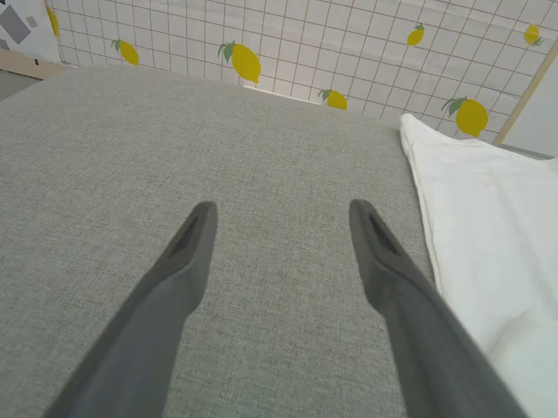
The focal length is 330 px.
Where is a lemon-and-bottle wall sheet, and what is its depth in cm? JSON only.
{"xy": [381, 37], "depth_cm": 77.4}
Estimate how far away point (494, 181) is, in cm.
30.0
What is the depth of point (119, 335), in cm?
6.4
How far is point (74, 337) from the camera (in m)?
0.152
